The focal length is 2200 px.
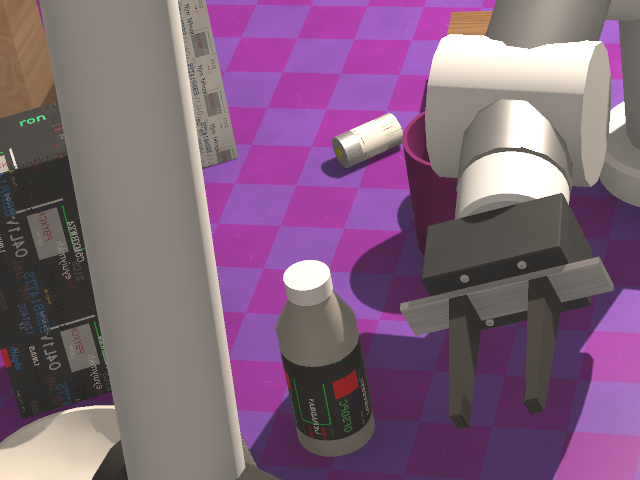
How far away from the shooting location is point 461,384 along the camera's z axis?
1178 mm

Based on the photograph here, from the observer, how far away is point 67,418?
1482 mm

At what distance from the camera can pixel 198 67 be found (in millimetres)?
1675

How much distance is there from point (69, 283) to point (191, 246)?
0.424 metres

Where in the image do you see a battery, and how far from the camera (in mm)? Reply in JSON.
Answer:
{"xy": [367, 140], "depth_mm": 1692}

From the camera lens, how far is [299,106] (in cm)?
177.8

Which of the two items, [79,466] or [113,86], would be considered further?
[79,466]

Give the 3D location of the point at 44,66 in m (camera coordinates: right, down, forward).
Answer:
(-0.352, -0.222, 2.811)

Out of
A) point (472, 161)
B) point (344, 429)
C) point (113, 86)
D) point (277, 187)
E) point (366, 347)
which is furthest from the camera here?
point (277, 187)

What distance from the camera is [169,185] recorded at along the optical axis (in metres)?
1.038

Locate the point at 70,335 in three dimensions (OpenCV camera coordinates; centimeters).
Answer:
(-17.0, 6.5, 150.1)

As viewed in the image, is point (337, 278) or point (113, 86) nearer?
point (113, 86)

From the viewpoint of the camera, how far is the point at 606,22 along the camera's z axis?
5.931 ft

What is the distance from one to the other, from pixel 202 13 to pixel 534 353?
0.569 metres

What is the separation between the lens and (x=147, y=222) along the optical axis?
1044mm

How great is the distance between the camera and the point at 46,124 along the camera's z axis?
56.90 inches

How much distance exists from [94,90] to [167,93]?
3.5 centimetres

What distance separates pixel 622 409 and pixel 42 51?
1500 millimetres
